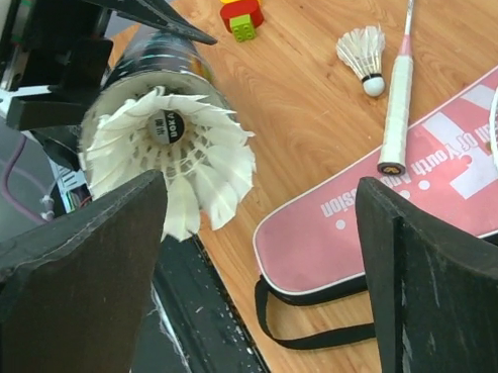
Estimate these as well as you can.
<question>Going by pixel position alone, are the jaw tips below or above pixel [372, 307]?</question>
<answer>Above</answer>
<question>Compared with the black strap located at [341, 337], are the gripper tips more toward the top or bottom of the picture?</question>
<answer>Top</answer>
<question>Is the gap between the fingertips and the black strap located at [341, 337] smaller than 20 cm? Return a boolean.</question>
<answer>False</answer>
